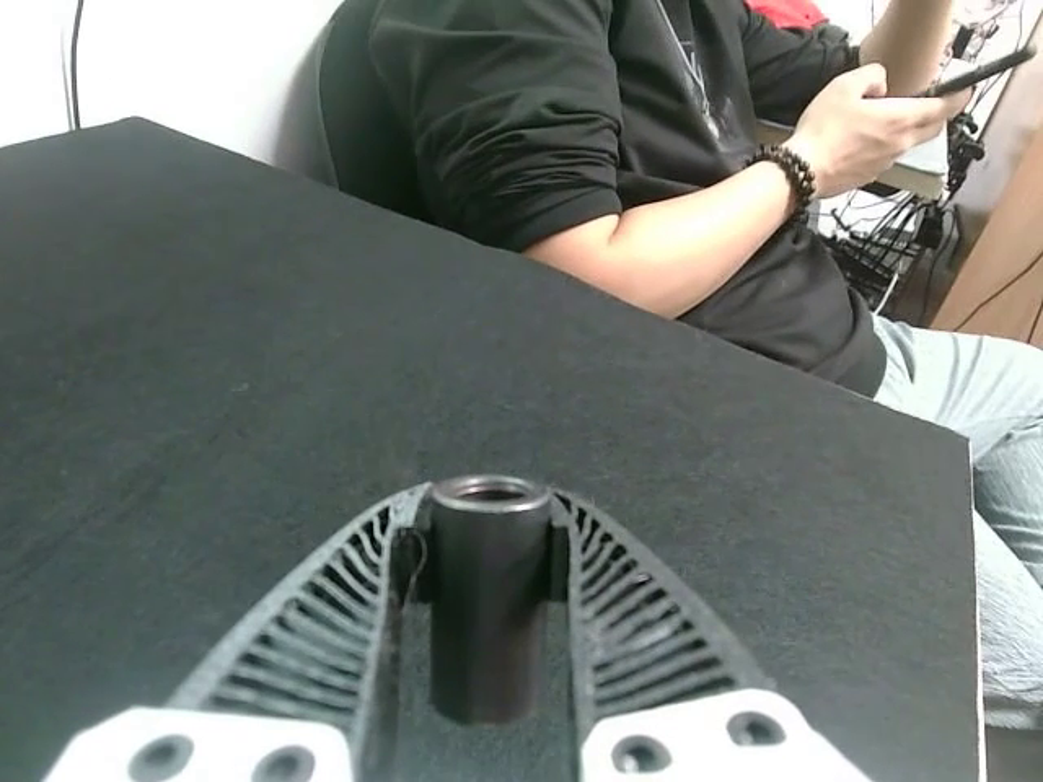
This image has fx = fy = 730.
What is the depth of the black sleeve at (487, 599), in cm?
12.1
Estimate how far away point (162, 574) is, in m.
0.243
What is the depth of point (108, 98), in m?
0.571
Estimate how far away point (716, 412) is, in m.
0.356
